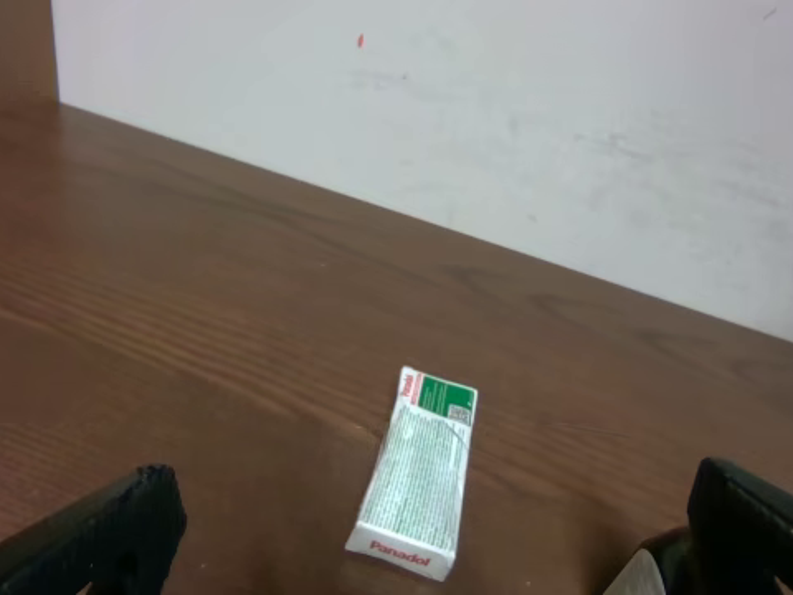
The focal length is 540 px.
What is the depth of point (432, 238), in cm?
58.9
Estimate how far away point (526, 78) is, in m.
0.529
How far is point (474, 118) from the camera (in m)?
0.557
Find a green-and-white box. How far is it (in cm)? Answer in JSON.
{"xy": [407, 529], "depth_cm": 25.1}
